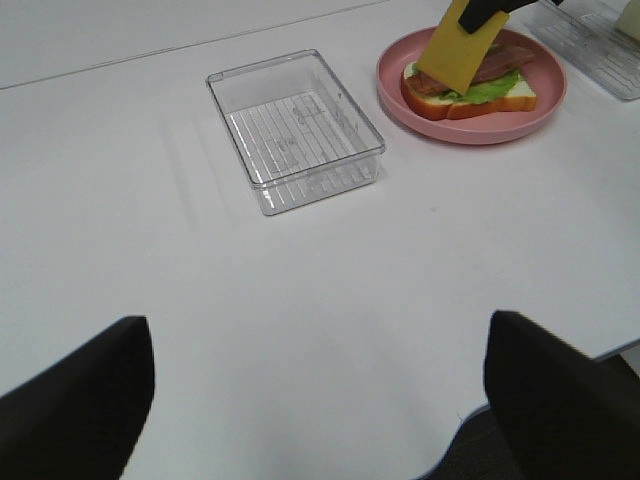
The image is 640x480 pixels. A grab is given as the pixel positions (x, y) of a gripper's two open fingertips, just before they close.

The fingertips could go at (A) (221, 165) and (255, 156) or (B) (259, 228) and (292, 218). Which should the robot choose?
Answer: A

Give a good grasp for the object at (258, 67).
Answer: [[319, 115], [358, 97]]

